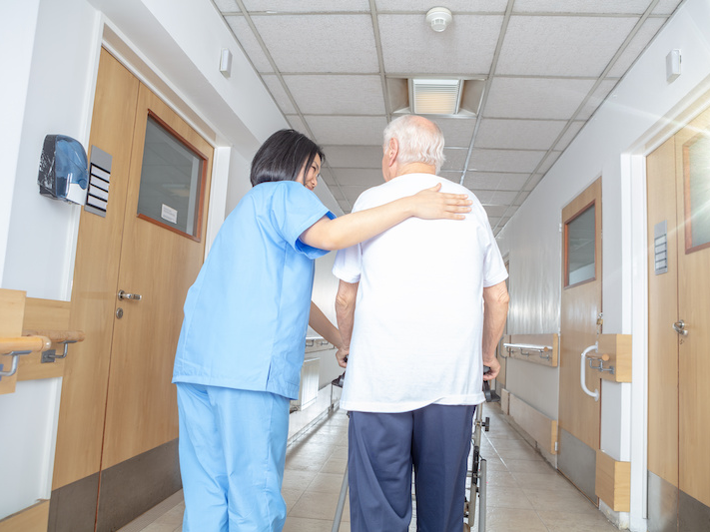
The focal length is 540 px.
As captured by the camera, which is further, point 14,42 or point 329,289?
point 329,289

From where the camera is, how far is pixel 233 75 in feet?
10.7

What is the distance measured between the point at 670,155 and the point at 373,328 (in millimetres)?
2374

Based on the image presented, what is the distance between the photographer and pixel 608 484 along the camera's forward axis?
10.1ft

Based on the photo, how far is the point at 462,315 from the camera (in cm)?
132

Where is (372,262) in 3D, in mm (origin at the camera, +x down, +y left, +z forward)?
(-10, -47, 1393)

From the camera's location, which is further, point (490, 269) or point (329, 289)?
point (329, 289)

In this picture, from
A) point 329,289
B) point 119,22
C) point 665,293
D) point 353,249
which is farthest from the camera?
point 329,289

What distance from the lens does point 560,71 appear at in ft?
11.0

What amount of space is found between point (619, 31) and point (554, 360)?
8.89ft

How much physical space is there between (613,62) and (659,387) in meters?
1.92

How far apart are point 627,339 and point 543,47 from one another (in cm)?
178

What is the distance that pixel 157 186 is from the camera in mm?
2919

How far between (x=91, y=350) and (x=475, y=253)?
1769 millimetres

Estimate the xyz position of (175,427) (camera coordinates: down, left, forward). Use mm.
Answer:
(956, 1061, 3197)

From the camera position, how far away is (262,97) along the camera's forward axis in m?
3.80

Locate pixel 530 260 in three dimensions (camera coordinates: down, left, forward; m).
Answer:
(-0.07, -2.00, 6.04)

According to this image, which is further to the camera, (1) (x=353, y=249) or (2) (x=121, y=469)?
(2) (x=121, y=469)

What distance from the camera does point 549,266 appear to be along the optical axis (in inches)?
201

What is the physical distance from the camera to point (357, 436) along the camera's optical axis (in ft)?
4.34

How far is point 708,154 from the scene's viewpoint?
8.11 feet

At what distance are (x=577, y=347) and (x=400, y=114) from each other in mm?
2244

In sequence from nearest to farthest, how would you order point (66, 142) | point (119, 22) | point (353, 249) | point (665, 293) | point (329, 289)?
point (353, 249)
point (66, 142)
point (119, 22)
point (665, 293)
point (329, 289)
